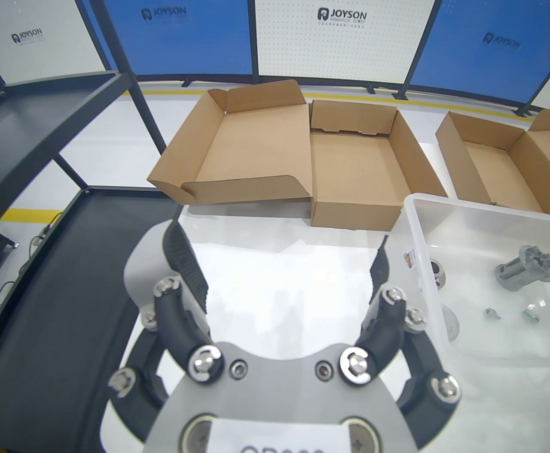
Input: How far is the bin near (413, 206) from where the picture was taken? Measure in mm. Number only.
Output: 266
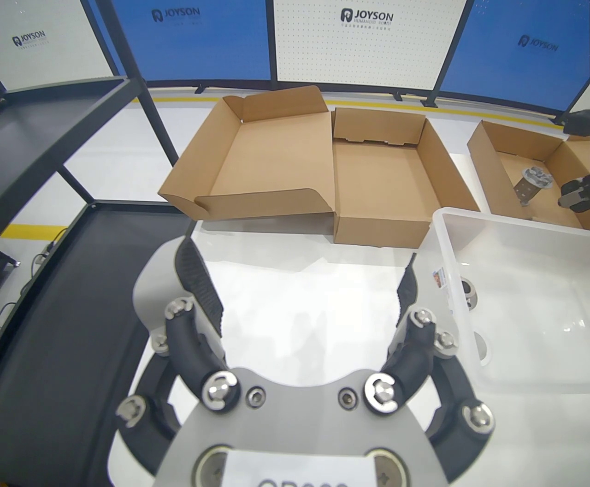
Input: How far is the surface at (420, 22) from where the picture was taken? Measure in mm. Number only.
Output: 1397
